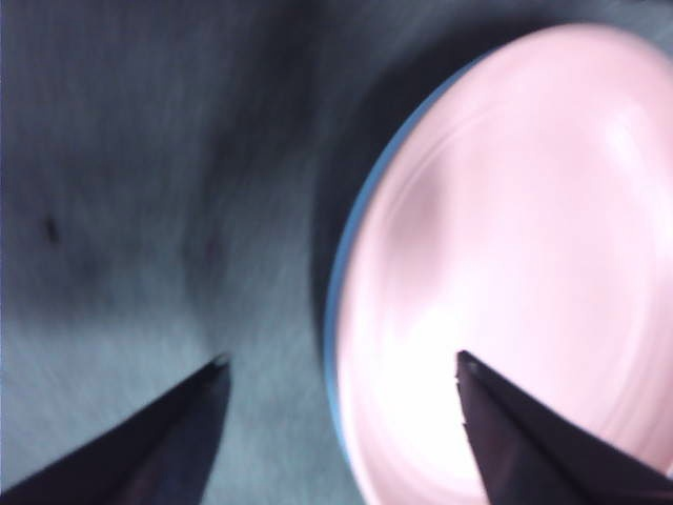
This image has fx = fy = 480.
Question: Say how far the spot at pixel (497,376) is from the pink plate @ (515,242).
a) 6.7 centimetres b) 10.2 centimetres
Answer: b

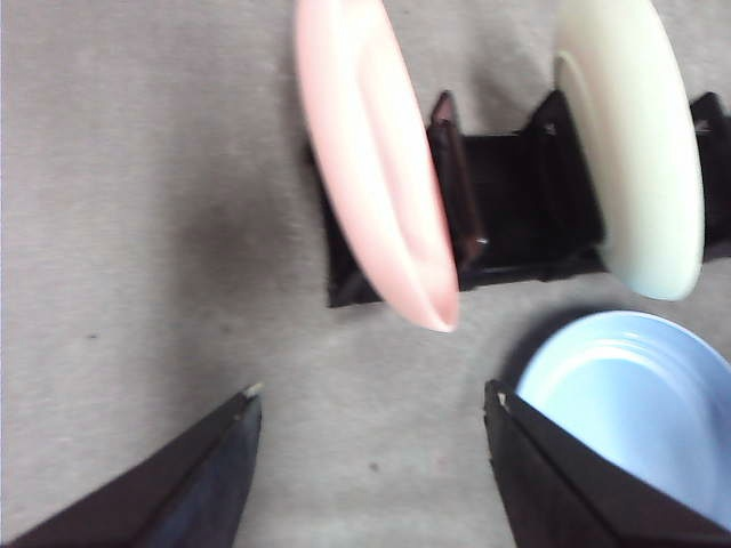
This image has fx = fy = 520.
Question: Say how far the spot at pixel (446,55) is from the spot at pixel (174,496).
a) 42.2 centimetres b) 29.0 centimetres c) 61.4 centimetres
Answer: a

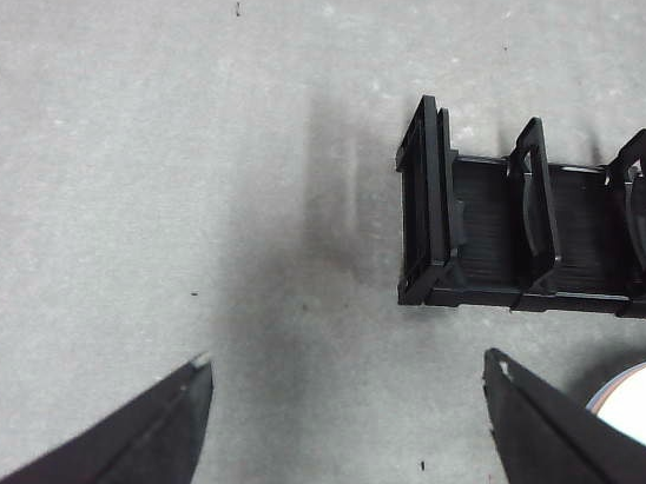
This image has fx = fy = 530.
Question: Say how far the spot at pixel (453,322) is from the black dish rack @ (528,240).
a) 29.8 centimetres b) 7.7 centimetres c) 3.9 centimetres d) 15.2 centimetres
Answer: b

